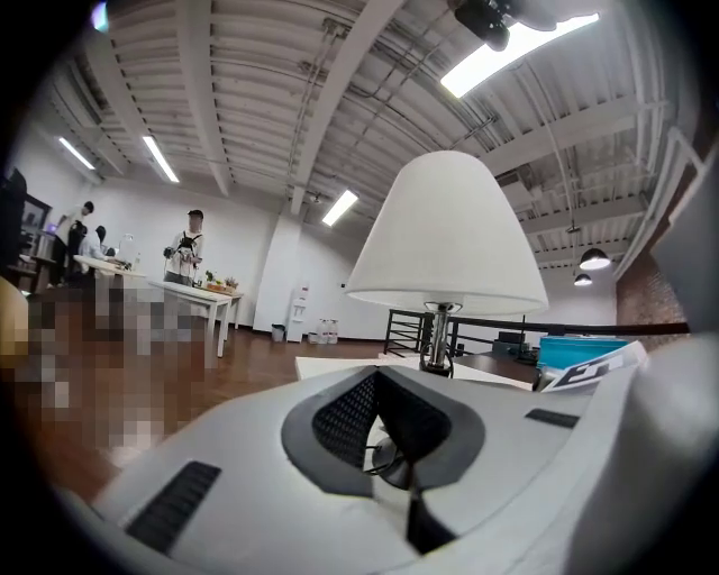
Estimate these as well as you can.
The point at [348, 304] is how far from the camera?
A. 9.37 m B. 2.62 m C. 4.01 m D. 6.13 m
C

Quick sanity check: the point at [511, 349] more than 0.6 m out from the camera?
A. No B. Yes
B

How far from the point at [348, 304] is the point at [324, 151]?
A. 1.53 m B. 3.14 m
B

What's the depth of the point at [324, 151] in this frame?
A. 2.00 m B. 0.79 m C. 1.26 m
A

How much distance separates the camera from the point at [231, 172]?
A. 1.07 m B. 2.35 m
B

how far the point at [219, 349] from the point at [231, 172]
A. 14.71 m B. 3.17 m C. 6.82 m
B

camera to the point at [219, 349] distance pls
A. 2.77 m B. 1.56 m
B

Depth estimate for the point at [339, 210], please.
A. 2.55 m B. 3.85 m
A

